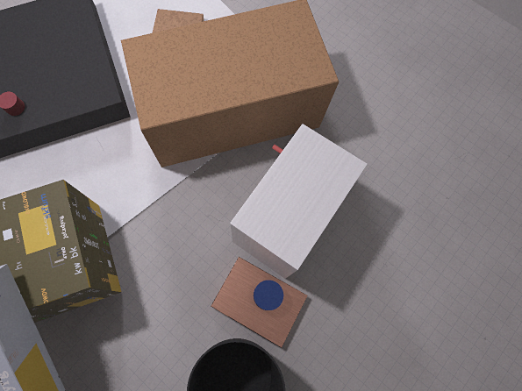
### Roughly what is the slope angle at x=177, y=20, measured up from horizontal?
Approximately 0 degrees

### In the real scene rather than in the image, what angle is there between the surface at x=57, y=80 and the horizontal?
Approximately 0 degrees

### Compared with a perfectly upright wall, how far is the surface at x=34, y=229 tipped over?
Approximately 90 degrees

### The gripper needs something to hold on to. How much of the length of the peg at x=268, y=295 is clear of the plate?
Approximately 2 cm

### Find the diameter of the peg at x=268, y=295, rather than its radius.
Approximately 3 cm

